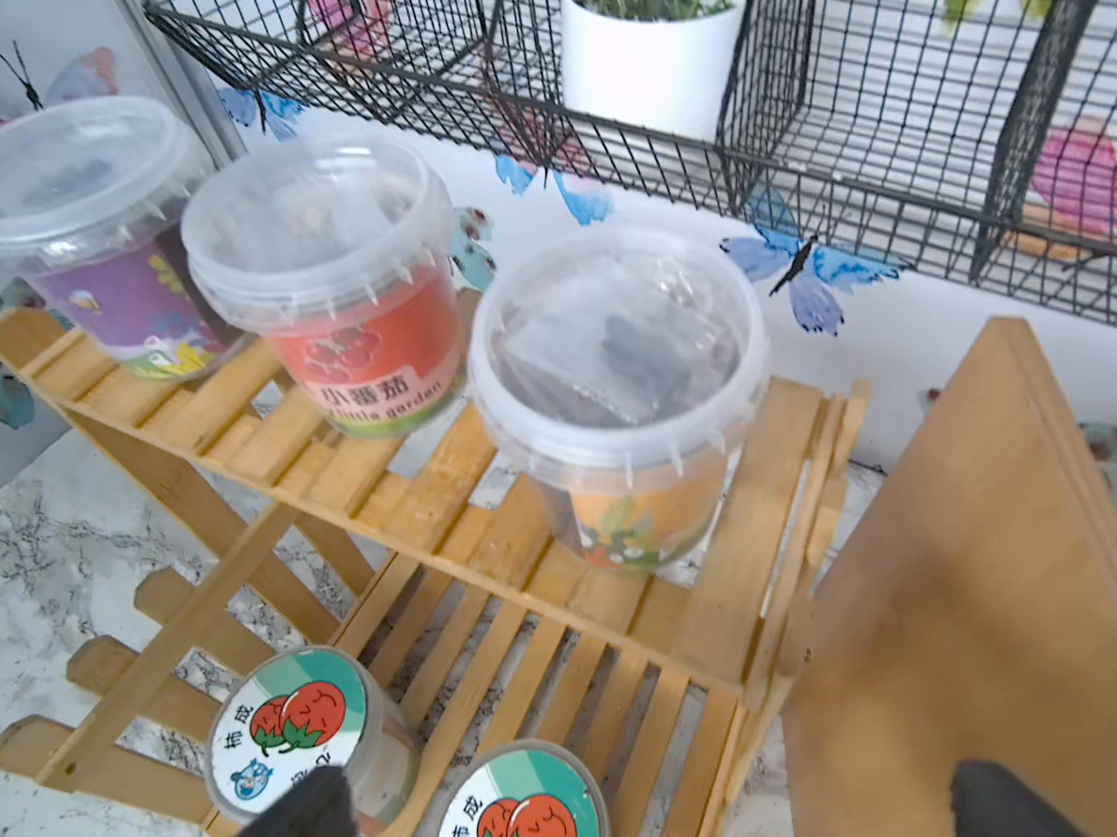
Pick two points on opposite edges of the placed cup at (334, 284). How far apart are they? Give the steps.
True size ≈ 6.1 cm
Endpoints: (273, 346), (439, 180)
Size in pixels = √((439 − 273)² + (346 − 180)²) = 235 px
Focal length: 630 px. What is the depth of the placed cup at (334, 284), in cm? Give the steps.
Distance from the camera = focal length × true size ÷ size in pixels = 630 × 6.1 ÷ 235 = 16.4 cm
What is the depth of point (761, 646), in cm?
16.8
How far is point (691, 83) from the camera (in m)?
0.271
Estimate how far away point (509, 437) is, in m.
0.133
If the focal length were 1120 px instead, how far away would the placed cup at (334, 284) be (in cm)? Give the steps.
Distance from the camera = focal length × true size ÷ size in pixels = 1120 × 6.1 ÷ 235 = 29.1 cm
